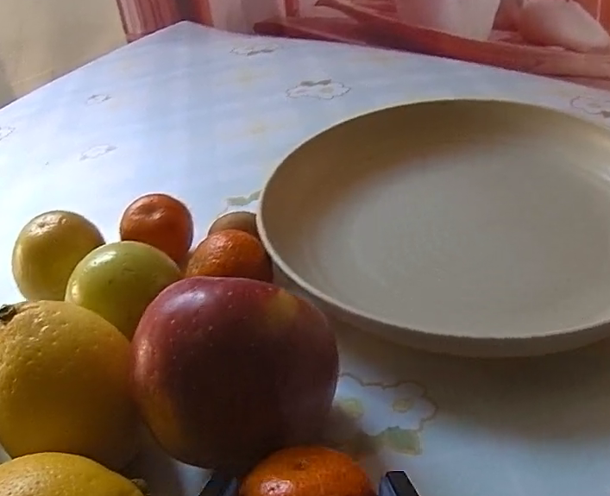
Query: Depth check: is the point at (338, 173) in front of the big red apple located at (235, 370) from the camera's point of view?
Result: no
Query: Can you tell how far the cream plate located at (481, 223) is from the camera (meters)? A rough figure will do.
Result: 0.30 meters, roughly.
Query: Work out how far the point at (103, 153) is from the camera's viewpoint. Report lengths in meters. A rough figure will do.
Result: 0.43 meters or so.
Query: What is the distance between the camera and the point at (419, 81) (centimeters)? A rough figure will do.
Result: Roughly 46 centimeters.
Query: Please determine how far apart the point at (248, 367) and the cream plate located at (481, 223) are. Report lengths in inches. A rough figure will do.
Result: Roughly 6 inches in a straight line.
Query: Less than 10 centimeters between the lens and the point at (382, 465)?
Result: no
